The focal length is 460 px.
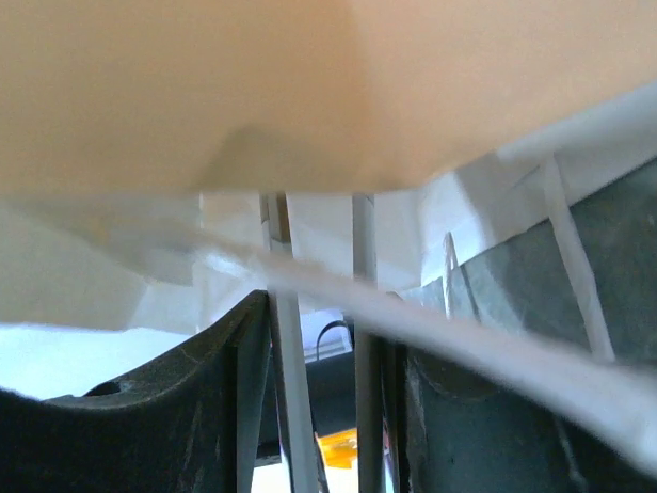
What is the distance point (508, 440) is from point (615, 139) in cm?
7.1

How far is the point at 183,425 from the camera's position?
2.44 inches

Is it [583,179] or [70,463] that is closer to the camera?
[70,463]

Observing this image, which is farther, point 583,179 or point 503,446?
point 583,179

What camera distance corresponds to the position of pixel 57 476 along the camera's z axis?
0.133 ft

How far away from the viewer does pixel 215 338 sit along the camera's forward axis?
0.341 ft

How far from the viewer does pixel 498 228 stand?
5.29 inches

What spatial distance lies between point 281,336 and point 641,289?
0.085m

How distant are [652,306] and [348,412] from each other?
31.7cm

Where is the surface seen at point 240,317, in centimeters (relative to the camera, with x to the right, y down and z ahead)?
(-2.2, 1.8, 11.9)

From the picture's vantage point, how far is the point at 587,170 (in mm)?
90

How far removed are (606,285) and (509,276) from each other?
1.63 inches

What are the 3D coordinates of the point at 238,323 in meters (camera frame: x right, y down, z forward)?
(-0.022, 0.019, 0.113)

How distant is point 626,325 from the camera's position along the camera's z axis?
8.7 cm

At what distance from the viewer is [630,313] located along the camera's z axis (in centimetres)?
8.5

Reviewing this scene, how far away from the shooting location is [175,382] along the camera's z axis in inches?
3.03

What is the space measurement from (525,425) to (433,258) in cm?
16.7

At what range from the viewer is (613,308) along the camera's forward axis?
3.53 inches

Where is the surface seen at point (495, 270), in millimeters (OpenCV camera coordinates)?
(51, 7, 141)

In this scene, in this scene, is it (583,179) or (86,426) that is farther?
(583,179)

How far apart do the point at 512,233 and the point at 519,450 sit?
0.335 ft
